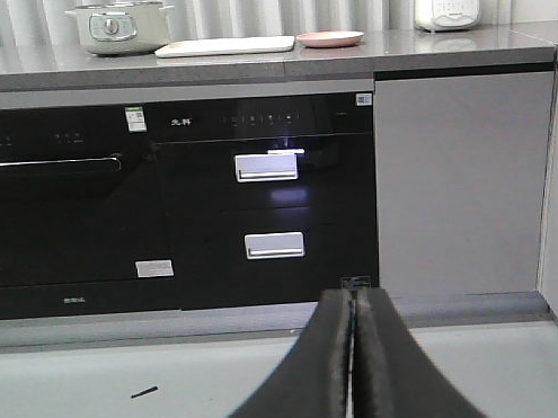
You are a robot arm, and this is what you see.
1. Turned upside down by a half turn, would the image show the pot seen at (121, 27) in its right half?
Yes.
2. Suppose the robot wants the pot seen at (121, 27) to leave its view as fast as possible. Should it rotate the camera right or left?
Right.
